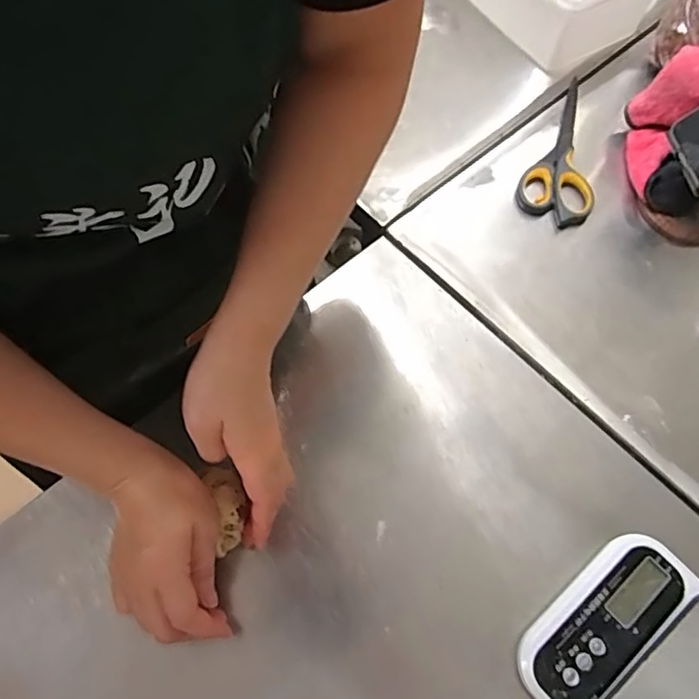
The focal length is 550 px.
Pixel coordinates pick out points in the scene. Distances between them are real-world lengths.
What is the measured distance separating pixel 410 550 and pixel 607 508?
16.3 cm

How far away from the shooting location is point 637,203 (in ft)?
1.849

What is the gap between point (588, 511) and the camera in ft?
1.401

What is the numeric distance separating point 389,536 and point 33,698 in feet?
0.909

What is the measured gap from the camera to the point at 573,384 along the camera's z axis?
0.473 m

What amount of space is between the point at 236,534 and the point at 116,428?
0.113m

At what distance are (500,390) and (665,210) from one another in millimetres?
256

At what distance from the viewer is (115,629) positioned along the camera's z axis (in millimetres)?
390

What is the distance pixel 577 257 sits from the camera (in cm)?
54.6

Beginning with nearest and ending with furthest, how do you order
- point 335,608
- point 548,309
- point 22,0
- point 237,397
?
point 22,0, point 237,397, point 335,608, point 548,309

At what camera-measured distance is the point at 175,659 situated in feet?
1.249

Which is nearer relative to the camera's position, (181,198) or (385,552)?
(181,198)

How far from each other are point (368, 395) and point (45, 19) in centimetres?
33.2

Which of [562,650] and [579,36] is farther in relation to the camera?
[579,36]

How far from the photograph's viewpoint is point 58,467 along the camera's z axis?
14.05 inches

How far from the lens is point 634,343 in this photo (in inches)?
19.54

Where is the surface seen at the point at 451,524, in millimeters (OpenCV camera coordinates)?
(81, 140, 420)

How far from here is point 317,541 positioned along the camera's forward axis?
420 millimetres

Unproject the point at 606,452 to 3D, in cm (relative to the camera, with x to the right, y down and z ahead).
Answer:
(21.5, 8.8, 44.8)

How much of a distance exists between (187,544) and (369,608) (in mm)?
144

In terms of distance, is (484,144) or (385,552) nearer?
(385,552)

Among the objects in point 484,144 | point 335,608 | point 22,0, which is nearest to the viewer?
point 22,0

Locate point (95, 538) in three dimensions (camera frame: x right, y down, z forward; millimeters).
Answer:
(-197, 149, 417)
